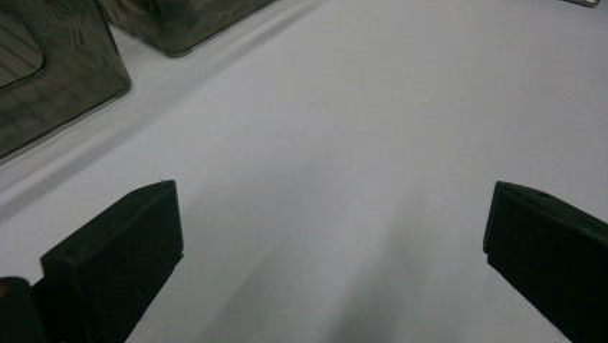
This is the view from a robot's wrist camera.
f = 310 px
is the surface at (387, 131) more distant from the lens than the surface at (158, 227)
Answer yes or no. yes
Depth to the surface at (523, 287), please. 7.4 cm
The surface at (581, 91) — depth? 22.0 cm
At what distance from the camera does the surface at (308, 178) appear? 16.0 cm
